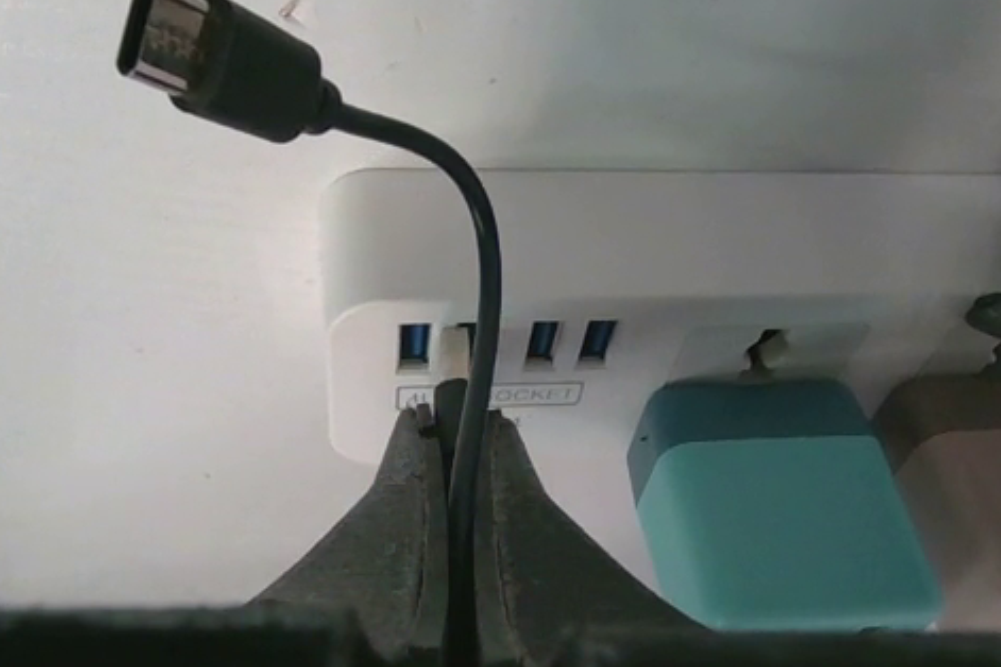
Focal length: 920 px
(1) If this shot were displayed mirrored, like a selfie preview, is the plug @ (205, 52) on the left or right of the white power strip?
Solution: Right.
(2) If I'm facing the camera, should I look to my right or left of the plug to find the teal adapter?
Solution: Left.
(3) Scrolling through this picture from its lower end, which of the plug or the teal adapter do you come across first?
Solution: The teal adapter.
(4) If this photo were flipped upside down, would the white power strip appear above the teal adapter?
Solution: No.
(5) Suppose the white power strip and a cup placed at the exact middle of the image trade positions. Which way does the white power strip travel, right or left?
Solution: Left.
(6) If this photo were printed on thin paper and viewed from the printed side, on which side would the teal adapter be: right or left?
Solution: Right.
